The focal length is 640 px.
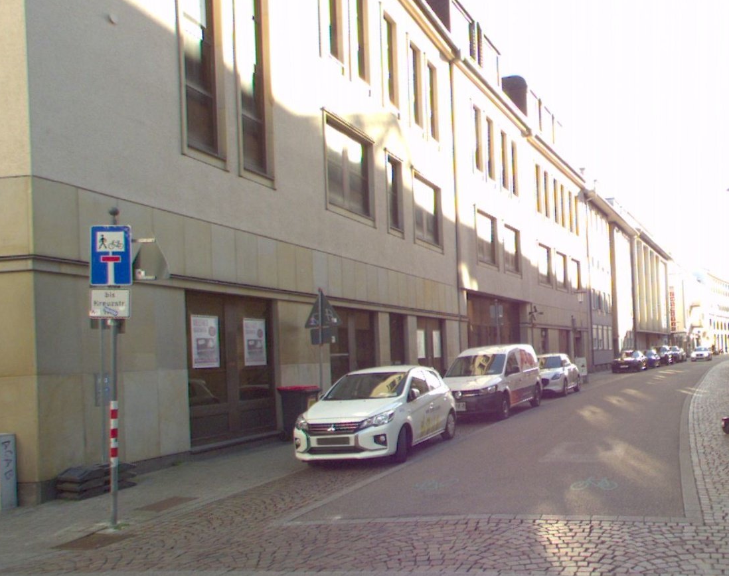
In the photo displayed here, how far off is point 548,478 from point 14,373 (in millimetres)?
6682

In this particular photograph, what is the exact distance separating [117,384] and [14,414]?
1.25m

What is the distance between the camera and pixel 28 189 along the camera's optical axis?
9643 millimetres

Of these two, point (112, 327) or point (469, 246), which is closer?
point (112, 327)

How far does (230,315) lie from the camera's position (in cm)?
1272

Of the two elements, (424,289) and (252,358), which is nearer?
(252,358)

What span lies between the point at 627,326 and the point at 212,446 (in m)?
45.7

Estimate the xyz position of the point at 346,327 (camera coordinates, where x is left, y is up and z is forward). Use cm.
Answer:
(29, -93, 1617)

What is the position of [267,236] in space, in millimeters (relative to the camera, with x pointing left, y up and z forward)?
(1663, 935, 13619)

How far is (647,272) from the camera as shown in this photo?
6000 cm

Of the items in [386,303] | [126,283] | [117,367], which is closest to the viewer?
[126,283]

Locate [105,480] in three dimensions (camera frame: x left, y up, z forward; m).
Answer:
(3.12, -2.46, 9.42)

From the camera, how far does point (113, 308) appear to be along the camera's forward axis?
7.97 metres

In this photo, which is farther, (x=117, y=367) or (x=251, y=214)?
(x=251, y=214)

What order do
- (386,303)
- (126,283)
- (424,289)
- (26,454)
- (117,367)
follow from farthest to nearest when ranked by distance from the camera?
1. (424,289)
2. (386,303)
3. (117,367)
4. (26,454)
5. (126,283)

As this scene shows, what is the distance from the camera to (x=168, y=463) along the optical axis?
10904 millimetres

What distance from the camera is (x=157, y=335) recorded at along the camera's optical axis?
11.1 m

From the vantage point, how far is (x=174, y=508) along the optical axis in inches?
332

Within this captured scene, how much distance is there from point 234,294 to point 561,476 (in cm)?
726

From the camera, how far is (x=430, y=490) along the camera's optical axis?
749 centimetres

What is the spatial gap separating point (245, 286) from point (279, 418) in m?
2.65

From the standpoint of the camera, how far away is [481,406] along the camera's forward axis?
1455 centimetres

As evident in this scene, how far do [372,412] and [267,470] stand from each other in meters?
1.83
